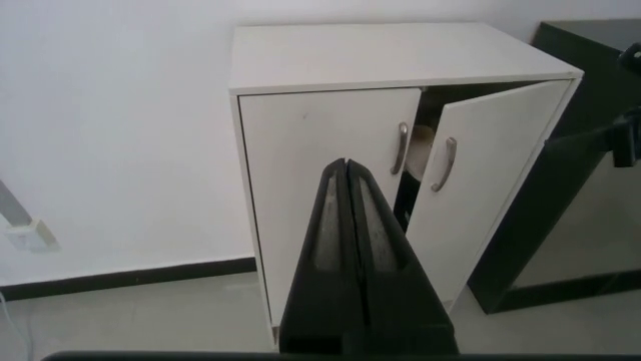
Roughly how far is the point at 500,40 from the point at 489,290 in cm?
69.0

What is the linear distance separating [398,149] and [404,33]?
0.23 m

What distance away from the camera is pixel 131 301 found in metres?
0.94

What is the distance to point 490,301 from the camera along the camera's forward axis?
0.93 metres

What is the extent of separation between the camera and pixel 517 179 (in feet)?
1.91

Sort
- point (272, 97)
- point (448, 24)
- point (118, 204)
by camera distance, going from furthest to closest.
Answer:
point (118, 204) → point (448, 24) → point (272, 97)

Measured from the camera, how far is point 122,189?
2.493 feet

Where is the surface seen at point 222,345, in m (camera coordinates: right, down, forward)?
(-0.254, 0.428, 0.865)

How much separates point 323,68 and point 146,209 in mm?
618

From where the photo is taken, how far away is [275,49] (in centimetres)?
47.1

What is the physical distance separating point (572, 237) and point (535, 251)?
0.296 feet

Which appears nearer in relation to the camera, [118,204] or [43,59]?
[43,59]

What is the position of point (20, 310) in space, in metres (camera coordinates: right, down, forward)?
(-0.837, 0.354, 0.915)

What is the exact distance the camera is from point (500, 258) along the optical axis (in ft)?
2.86

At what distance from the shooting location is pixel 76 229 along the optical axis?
0.81m

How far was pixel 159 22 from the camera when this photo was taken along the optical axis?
56.5 cm

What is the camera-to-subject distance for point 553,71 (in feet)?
1.49

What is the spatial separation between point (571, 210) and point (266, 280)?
2.107ft

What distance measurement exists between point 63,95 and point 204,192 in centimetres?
33.3

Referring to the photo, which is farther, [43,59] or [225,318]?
[225,318]

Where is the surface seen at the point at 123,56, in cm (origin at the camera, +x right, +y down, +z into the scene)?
(-35.2, -23.1, 58.9)

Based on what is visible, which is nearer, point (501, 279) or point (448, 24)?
point (448, 24)

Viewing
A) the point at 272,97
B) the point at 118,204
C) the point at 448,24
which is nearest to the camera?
the point at 272,97
